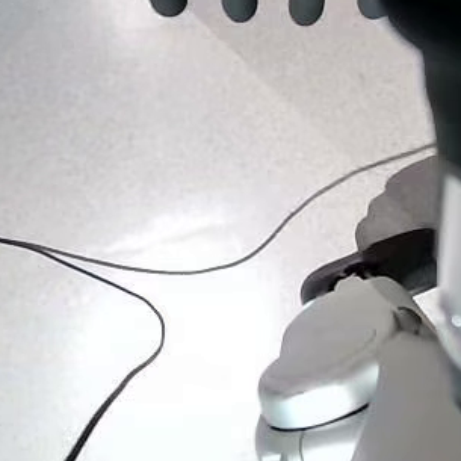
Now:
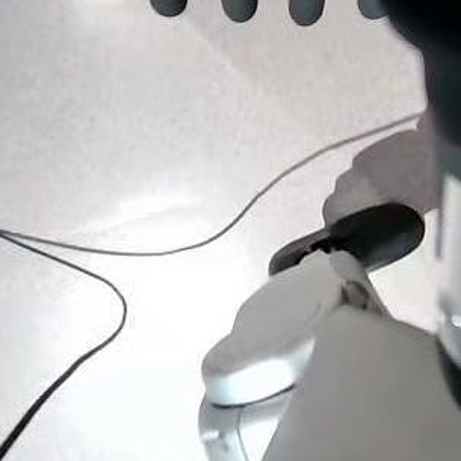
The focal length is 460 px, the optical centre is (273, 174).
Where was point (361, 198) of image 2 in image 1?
[395, 223]
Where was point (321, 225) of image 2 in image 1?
[354, 249]
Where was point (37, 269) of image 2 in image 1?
[73, 286]
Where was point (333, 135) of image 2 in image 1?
[366, 157]
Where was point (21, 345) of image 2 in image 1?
[55, 360]
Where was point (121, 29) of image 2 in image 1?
[161, 52]
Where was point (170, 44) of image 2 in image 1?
[206, 65]
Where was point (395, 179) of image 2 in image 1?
[429, 203]
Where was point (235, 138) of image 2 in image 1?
[269, 159]
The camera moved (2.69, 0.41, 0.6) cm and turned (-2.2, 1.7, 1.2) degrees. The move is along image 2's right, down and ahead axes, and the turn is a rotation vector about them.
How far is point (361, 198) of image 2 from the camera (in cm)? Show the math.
In image 1: (395, 223)
Lens distortion: small
With the camera's turn undone = (395, 223) rotated by (2.2, -1.7, -1.2) degrees = (381, 203)
Shift in x = 381 - 361 = 20 px
Pixels from centre = 381 - 273 = 108 px
Depth = (focal length * move right - pixels from centre * move ahead) / shift = (460 * 2.69 - 108 * 0.6) / 20 = (1237.4 - 64.8) / 20 = 1172.6 / 20 = 58.6 cm
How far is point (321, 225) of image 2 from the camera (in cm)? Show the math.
In image 1: (354, 249)
Lens distortion: small
With the camera's turn undone = (354, 249) rotated by (2.2, -1.7, -1.2) degrees = (341, 229)
Shift in x = 341 - 321 = 20 px
Pixels from centre = 341 - 273 = 68 px
Depth = (focal length * move right - pixels from centre * move ahead) / shift = (460 * 2.69 - 68 * 0.6) / 20 = (1237.4 - 40.8) / 20 = 1196.6 / 20 = 59.8 cm
